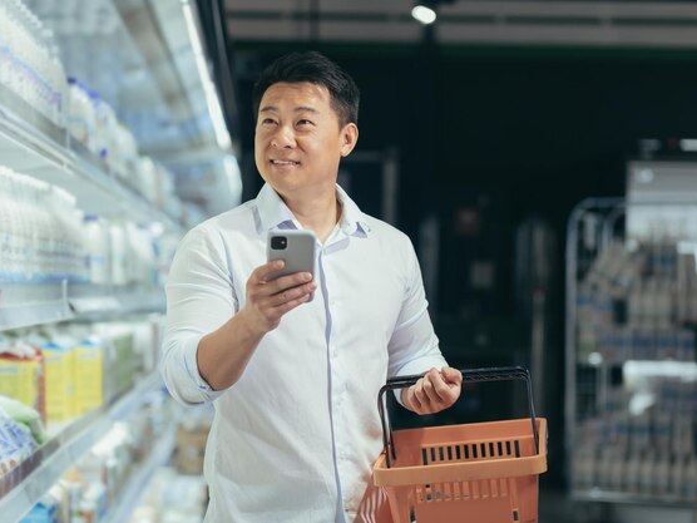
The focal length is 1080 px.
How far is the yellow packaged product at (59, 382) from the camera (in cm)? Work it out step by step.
Edge pixels: (56, 342), (61, 422)
Actual span ≈ 23.0 cm
Span in the image = √((61 − 56)² + (422 − 342)²) = 80 px
Depth = focal length × actual span ÷ span in the image = 1080 × 23.0 ÷ 80 = 310.5 cm
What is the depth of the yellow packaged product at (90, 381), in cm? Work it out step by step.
Edge pixels: (88, 339), (88, 412)
Actual span ≈ 22.9 cm
Span in the image = 412 − 339 = 73 px
Depth = focal length × actual span ÷ span in the image = 1080 × 22.9 ÷ 73 = 338.8 cm
